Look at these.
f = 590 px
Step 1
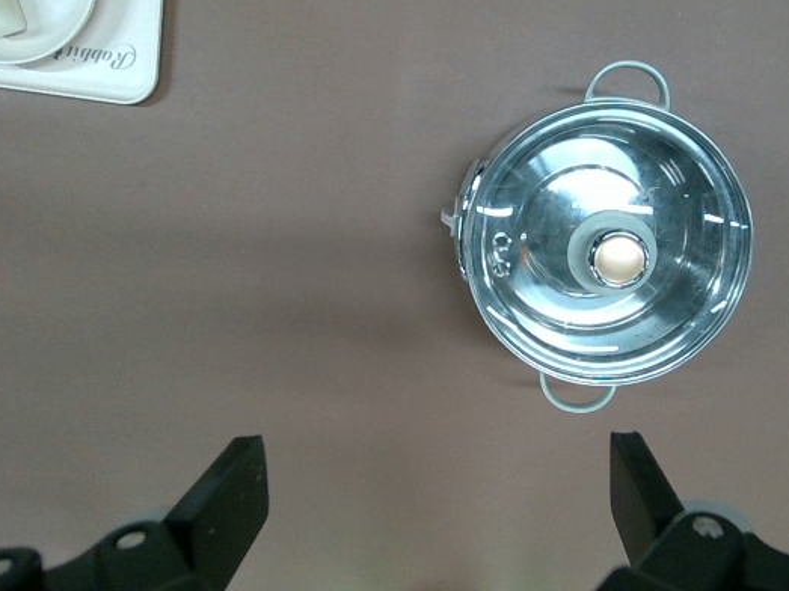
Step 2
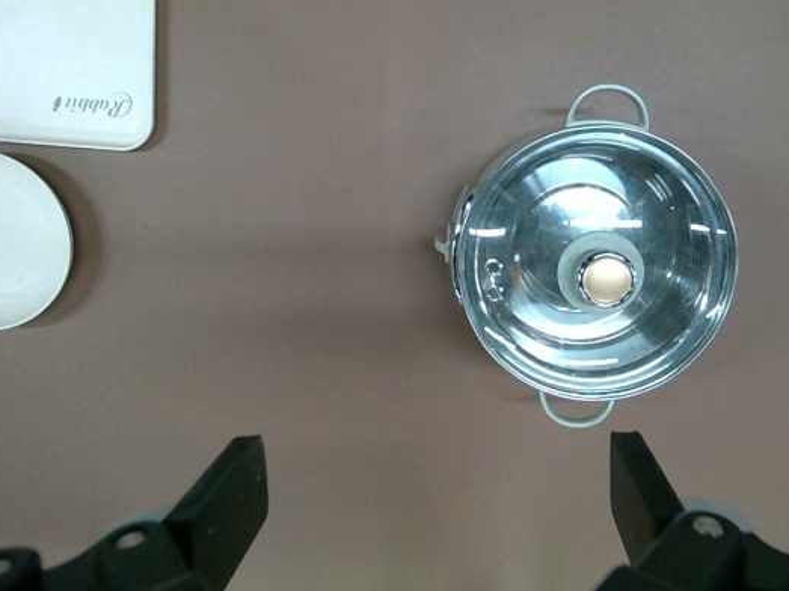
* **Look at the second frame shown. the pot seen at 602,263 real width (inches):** 9.6
